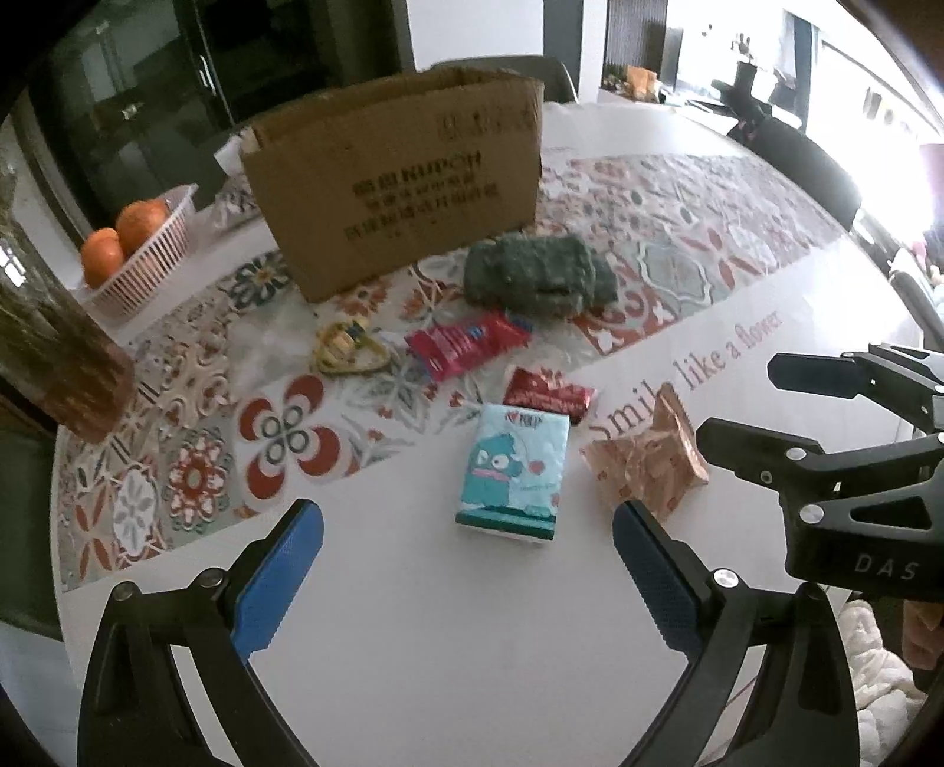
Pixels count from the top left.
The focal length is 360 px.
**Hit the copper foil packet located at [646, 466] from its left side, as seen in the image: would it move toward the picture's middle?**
no

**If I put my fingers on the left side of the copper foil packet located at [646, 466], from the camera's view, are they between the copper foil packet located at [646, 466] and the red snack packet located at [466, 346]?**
yes

